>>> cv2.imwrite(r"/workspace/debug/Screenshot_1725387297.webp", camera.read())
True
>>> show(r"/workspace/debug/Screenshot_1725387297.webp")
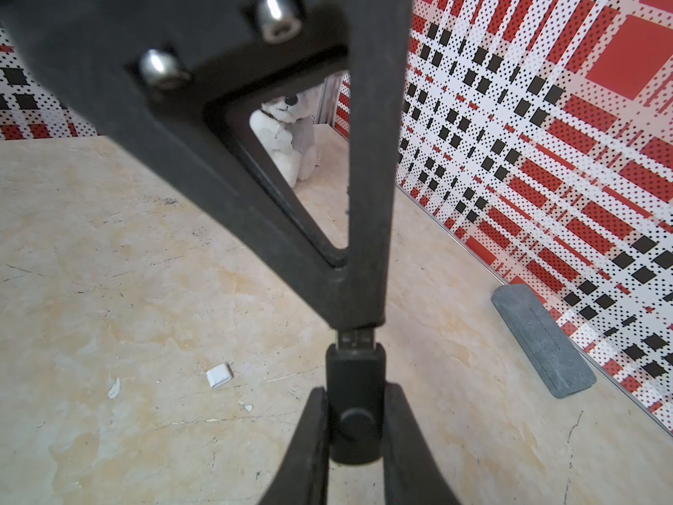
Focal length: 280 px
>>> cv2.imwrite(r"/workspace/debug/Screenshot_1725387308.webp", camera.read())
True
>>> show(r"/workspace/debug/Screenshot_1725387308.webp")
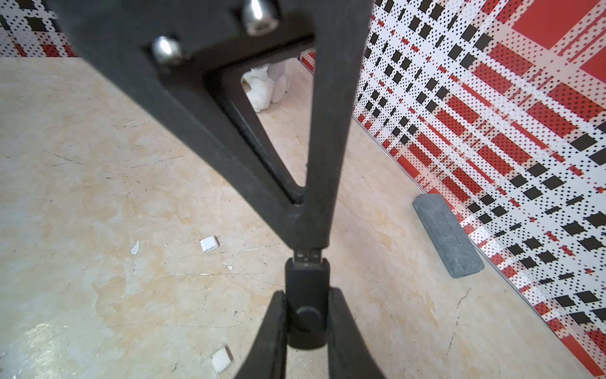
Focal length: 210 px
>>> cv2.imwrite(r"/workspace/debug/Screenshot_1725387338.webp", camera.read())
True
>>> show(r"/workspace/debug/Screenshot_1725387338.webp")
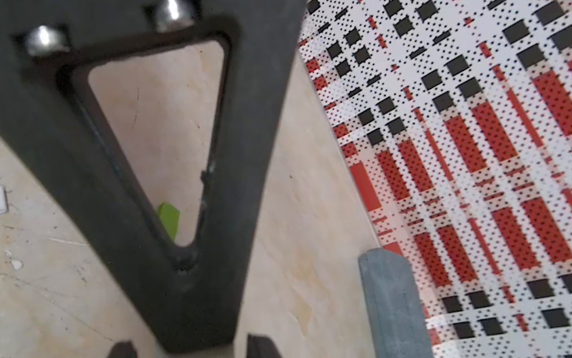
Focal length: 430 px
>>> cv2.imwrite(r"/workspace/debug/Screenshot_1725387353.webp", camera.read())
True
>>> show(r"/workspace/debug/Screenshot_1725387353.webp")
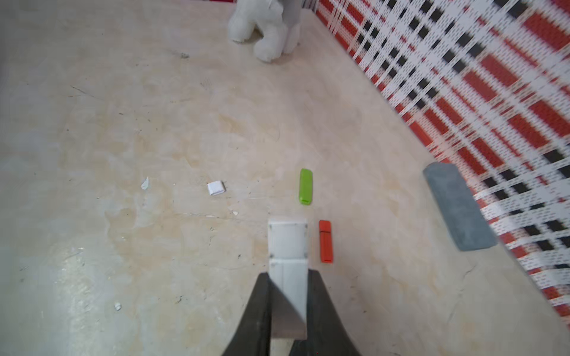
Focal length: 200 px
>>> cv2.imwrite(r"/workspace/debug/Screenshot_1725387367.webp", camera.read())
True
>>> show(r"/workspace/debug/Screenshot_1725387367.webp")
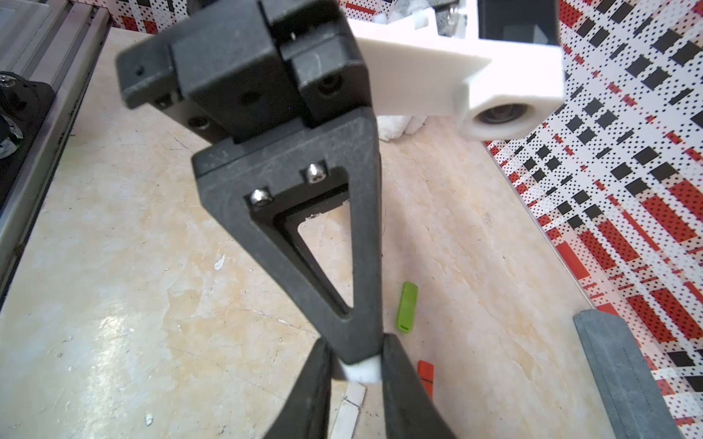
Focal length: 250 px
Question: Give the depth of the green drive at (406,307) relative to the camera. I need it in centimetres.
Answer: 30.0 cm

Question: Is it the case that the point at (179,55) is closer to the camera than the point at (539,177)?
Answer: yep

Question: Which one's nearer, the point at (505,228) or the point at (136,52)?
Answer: the point at (136,52)

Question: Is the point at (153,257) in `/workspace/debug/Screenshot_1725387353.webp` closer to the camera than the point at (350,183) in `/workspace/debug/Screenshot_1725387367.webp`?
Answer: nope

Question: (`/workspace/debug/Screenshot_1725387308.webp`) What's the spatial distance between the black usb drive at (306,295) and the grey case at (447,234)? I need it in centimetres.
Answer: 43.7 cm

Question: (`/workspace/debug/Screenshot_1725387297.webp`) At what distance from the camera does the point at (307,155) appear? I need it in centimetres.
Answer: 52.6 cm

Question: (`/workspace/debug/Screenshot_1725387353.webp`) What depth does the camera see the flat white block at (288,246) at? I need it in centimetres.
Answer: 9.1 cm

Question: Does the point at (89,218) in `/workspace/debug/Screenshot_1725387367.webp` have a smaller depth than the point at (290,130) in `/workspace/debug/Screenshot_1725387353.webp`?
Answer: yep

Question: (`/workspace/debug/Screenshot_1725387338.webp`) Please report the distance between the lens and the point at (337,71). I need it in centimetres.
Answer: 68.5 cm

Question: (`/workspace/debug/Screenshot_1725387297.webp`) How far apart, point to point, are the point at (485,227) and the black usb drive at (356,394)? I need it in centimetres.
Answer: 57.4 cm

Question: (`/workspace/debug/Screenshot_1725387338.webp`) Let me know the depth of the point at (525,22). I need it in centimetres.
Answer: 54.4 cm

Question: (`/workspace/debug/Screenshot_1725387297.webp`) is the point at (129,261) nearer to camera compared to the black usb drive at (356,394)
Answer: nope

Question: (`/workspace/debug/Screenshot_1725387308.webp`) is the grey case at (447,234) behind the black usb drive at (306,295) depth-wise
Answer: yep

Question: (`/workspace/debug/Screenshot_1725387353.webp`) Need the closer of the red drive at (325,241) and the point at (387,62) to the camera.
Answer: the red drive at (325,241)

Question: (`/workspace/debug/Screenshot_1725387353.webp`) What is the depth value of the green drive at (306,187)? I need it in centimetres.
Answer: 32.0 cm

